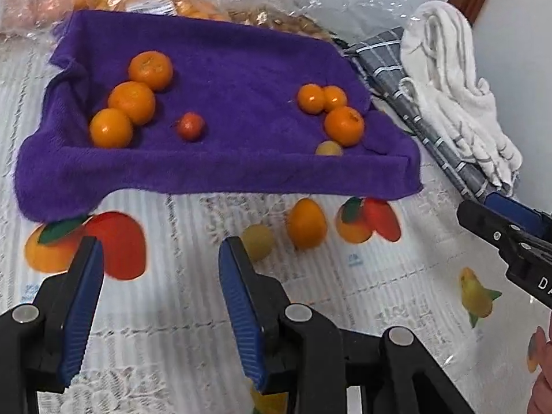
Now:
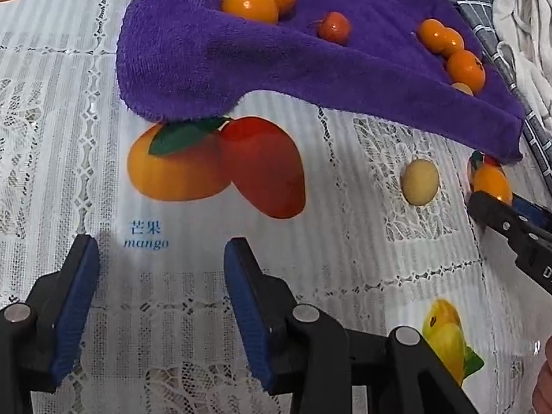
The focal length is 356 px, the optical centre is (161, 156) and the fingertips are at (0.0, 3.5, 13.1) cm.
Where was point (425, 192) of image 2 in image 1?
[263, 249]
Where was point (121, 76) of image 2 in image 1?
[18, 196]
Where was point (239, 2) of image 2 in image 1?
[99, 128]
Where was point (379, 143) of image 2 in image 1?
[224, 215]
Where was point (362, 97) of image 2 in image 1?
[205, 182]
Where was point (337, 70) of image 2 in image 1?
[170, 169]
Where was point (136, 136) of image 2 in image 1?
[30, 233]
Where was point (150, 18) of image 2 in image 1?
[30, 157]
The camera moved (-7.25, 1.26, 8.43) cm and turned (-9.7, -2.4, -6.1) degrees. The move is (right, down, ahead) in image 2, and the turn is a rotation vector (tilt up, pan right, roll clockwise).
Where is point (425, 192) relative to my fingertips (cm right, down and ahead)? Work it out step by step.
In image 1: (263, 249)
Lens distortion: too large to triangulate
Depth ≈ 15.1 cm
Right of the camera ≈ 14.1 cm
Down from the camera ≈ 1.9 cm
Offset = (right, down, depth) - fingertips = (14.1, 1.9, 15.1) - (0.0, 3.5, 13.1) = (14.1, -1.6, 2.0) cm
Between the fingers? no
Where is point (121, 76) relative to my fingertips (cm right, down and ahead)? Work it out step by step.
In image 1: (18, 196)
Lens distortion: too large to triangulate
Depth ≈ 15.1 cm
Right of the camera = (x - centre x) * depth / focal length = (121 - 161) * 15.1 / 356 = -1.7 cm
Down from the camera = (y - centre y) * depth / focal length = (76 - 156) * 15.1 / 356 = -3.4 cm
Offset = (right, down, depth) - fingertips = (-1.7, -3.4, 15.1) - (0.0, 3.5, 13.1) = (-1.7, -6.9, 2.0) cm
Between the fingers? no
